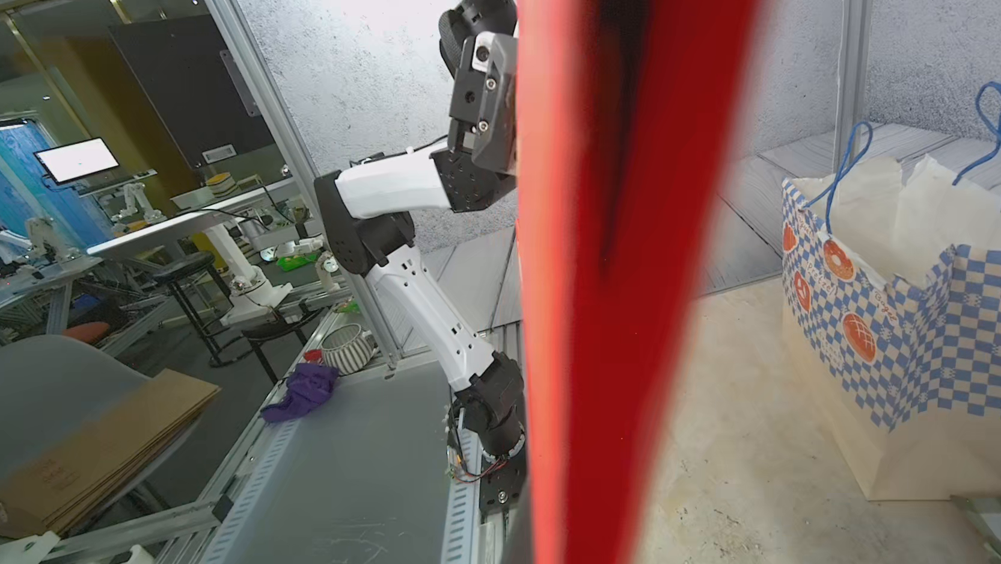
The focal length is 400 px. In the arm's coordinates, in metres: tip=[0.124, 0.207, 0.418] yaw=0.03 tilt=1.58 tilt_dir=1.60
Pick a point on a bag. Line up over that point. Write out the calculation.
Bag: pixel (932, 304)
Spot straight below the gripper: below the picture
Offset right in the picture ~ 0.294 m
Offset up in the picture ~ 0.236 m
Picture right, in the arm's axes = (cos(yaw), sin(yaw)) = (cos(0.03), sin(0.03)) = (1.000, 0.030)
Picture up, in the arm's axes = (-sin(yaw), cos(yaw)) = (-0.030, 1.000)
Move = offset right * picture right + offset up * picture up = 0.294 * (1.000, 0.030) + 0.236 * (-0.030, 1.000) = (0.287, 0.245) m
Target = tip + move = (0.124, 0.207) + (0.287, 0.245) = (0.411, 0.452) m
Length of the move = sqrt(0.287**2 + 0.245**2) = 0.377 m
Lined up to begin with (within 0.02 m)? 0.377 >= 0.02, so no
